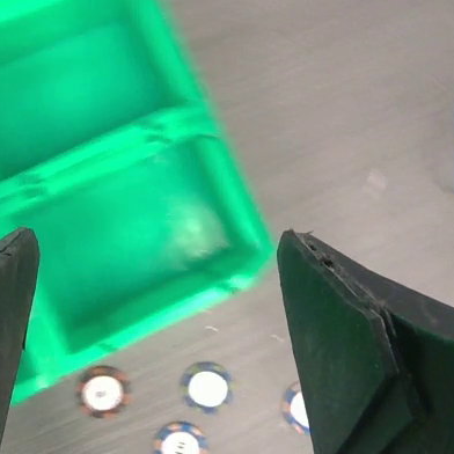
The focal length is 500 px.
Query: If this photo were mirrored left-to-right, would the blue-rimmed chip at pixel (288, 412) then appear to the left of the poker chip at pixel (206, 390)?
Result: yes
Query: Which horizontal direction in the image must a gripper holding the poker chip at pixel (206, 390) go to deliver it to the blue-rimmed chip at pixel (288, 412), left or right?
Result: right
